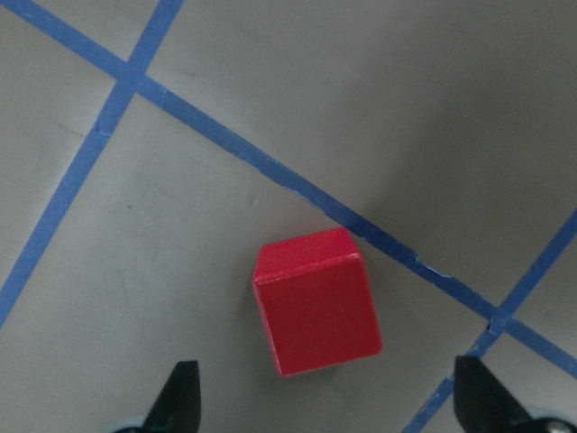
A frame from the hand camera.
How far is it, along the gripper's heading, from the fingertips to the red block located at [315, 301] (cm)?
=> Roughly 2.4 cm
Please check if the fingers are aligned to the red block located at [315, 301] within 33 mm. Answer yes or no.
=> Yes
